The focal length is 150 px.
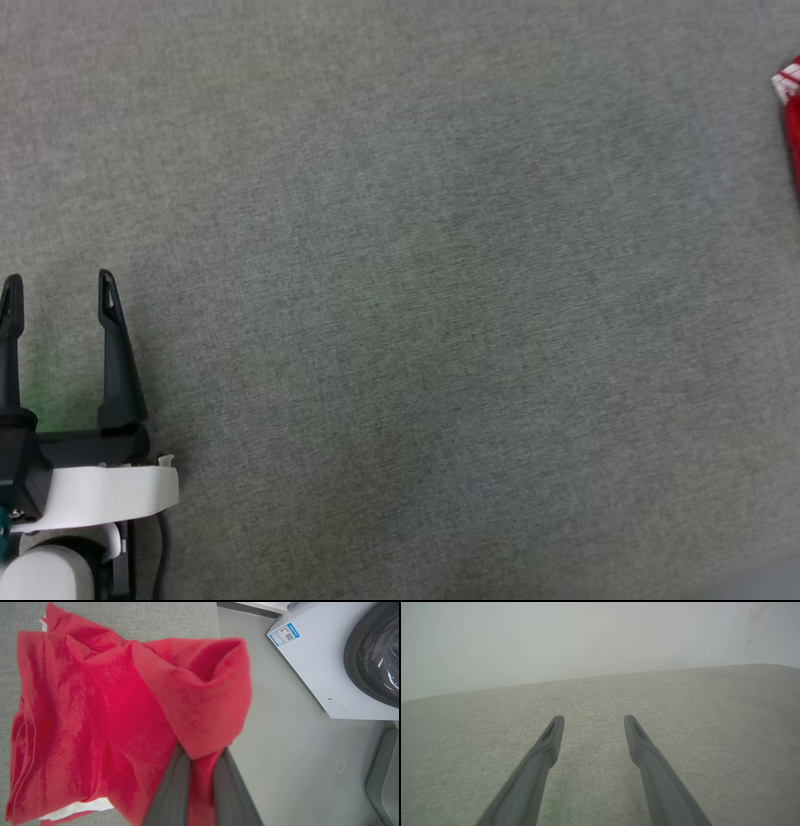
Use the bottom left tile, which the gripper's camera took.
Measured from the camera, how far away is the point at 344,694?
0.703 metres

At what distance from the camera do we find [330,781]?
0.881m

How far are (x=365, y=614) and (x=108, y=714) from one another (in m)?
0.725

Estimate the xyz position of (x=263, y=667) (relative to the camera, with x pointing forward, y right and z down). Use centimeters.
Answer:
(72.1, 30.8, -21.0)

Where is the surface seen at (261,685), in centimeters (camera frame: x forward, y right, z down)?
(71.5, 29.4, -12.5)

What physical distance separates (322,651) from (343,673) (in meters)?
0.133

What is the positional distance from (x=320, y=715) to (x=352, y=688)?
0.805ft

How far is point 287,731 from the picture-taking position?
769 millimetres

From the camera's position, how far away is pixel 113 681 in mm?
133

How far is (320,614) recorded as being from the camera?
1.686ft

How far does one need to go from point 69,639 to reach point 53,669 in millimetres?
27

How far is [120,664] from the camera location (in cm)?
12.8

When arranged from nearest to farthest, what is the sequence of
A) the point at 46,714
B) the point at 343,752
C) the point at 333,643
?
the point at 46,714, the point at 333,643, the point at 343,752

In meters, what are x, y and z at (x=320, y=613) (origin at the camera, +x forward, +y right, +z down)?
(0.511, 0.423, -0.341)

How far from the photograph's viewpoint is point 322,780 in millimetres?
856

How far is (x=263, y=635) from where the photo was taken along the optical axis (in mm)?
725

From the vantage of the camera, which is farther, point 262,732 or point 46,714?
point 262,732

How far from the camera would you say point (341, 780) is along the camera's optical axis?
91.9cm

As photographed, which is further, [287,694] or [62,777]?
[287,694]

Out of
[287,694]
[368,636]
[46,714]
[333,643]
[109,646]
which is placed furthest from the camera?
[287,694]

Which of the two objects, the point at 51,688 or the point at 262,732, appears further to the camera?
the point at 262,732

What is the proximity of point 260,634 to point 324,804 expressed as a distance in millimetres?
1020

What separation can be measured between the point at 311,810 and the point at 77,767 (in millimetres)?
1125
